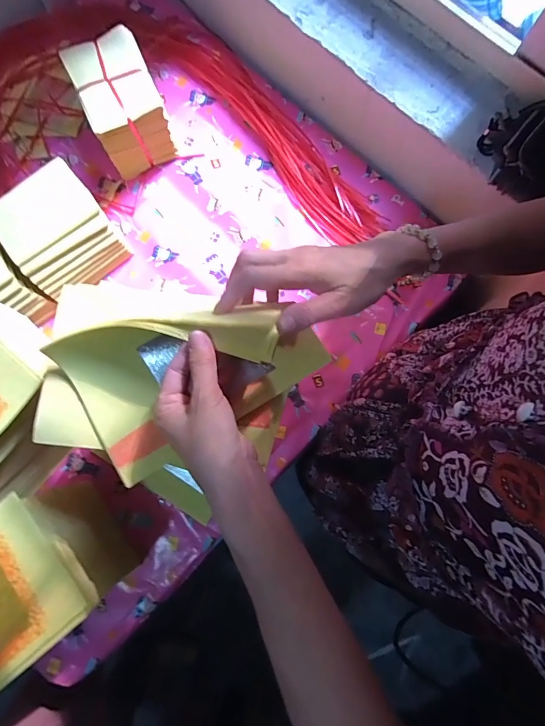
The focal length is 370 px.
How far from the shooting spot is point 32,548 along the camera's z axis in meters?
0.43

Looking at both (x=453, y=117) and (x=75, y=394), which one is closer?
(x=75, y=394)

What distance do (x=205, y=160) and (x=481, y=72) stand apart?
0.47 m

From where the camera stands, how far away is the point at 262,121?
2.234 ft

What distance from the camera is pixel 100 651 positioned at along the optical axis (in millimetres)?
580

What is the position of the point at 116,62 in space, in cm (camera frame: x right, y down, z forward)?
(-25.1, -48.4, 57.5)

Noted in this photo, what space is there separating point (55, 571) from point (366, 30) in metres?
0.88

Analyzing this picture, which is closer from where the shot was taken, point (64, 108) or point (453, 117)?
point (453, 117)

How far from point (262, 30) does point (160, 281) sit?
48.5cm

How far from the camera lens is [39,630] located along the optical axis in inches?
16.52

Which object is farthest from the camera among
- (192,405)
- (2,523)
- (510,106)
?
(510,106)

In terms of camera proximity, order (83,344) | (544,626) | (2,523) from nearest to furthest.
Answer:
(544,626), (83,344), (2,523)

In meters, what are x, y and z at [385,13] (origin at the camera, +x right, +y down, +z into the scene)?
(0.178, -0.551, 0.564)

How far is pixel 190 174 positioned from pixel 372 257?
535mm

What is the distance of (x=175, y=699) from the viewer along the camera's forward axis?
1.04 meters

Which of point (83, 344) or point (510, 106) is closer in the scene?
point (83, 344)

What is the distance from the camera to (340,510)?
482 mm

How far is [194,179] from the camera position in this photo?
0.69m

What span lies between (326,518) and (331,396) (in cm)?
19.7

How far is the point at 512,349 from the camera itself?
25.4 cm

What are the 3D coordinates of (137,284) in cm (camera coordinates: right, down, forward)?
(-24.6, -14.3, 66.4)

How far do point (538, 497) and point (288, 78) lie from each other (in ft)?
2.57

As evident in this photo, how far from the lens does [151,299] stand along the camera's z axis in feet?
2.15
